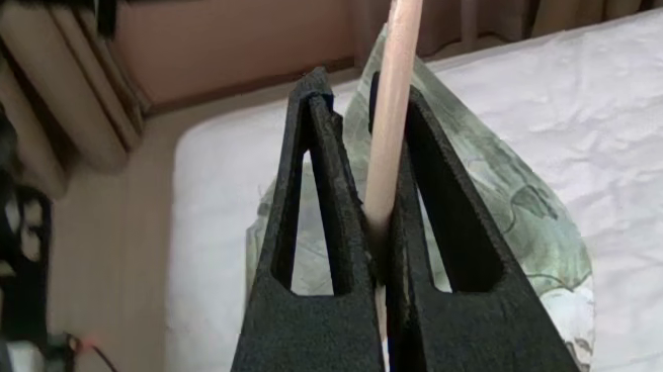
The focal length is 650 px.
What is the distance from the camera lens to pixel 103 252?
1692 millimetres

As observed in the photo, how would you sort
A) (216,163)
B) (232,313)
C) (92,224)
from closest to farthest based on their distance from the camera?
1. (232,313)
2. (216,163)
3. (92,224)

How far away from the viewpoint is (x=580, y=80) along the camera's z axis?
3.513 ft

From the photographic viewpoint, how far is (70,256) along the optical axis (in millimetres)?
1704

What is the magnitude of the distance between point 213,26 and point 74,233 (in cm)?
68.4

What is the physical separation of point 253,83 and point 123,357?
911 mm

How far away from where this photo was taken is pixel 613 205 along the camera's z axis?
92.5cm

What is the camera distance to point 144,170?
1853mm

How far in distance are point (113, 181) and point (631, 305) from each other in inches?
55.83

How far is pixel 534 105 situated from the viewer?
1053mm

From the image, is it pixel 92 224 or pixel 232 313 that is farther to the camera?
pixel 92 224

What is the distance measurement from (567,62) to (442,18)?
93.1 centimetres

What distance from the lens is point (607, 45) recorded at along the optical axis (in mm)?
1111

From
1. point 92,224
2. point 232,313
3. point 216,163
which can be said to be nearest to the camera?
point 232,313

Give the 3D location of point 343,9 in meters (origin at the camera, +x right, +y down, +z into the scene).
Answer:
(0.033, -0.523, 1.893)

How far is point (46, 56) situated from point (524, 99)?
1.119m

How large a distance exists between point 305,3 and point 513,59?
881 millimetres

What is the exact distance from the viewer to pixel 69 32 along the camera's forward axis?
155.6 centimetres

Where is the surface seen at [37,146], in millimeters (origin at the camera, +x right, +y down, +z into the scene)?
(-790, -108, 1721)

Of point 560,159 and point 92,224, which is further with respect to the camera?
point 92,224

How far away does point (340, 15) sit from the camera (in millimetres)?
1905

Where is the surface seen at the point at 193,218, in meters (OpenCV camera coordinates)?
(-0.214, 0.049, 1.011)

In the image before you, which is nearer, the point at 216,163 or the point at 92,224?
the point at 216,163
